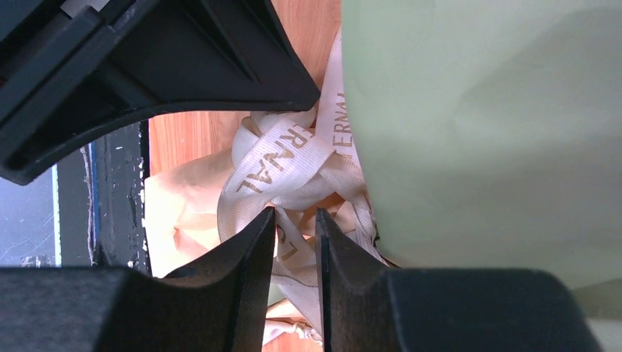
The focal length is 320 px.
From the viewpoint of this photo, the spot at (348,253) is 0.09 m away.
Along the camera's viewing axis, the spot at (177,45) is 0.11 m out.
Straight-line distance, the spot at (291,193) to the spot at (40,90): 0.10 m.
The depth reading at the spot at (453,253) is 0.15 m.
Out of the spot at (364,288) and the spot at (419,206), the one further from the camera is the spot at (419,206).
